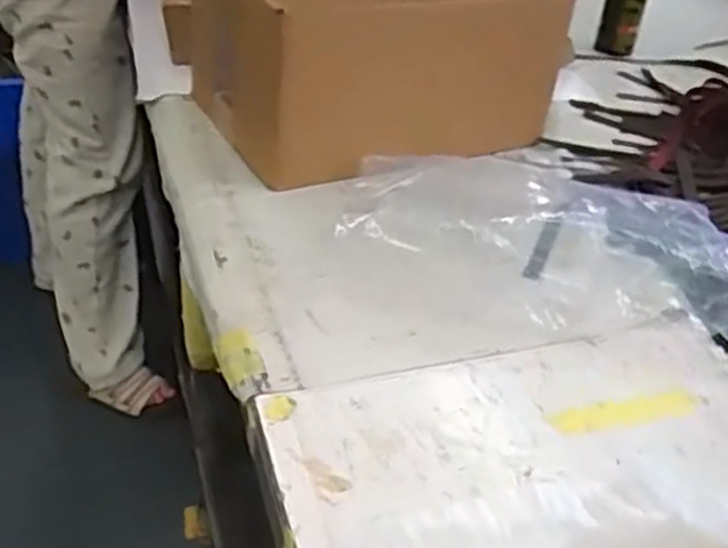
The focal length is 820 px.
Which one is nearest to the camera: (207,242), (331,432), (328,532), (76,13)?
(328,532)

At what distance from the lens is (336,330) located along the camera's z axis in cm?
70.1

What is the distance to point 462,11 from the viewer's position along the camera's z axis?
0.853 m

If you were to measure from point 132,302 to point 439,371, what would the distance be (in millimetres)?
1079

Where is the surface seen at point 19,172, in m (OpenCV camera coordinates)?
(-0.732, -0.216, 1.778)

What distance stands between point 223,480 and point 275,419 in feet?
3.254

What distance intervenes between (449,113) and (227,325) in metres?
0.403

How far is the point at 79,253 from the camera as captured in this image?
1.558 m

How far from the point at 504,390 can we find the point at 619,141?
519mm

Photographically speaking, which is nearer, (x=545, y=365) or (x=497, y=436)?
(x=497, y=436)

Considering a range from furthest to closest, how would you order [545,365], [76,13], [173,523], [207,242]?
1. [173,523]
2. [76,13]
3. [207,242]
4. [545,365]

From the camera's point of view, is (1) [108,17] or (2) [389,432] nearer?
(2) [389,432]

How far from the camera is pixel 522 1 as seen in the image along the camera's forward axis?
0.867m

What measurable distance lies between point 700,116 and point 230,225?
25.57 inches

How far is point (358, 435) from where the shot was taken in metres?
0.605

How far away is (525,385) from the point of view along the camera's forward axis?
2.193ft

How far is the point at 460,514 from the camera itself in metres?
0.541

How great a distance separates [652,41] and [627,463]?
922 mm

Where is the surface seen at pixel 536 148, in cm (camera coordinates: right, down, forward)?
(21.3, -15.6, 100.9)

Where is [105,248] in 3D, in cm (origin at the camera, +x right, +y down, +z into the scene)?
(-48.2, -4.8, 155.7)

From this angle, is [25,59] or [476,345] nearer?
[476,345]

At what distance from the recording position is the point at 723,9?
1475 mm

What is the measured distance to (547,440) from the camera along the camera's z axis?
61.2cm
